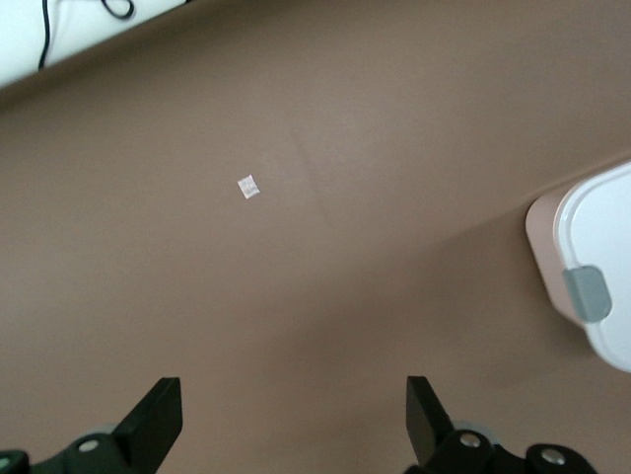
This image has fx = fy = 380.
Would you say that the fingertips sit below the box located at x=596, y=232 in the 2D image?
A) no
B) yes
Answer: B)
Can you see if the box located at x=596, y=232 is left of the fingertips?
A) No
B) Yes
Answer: A)
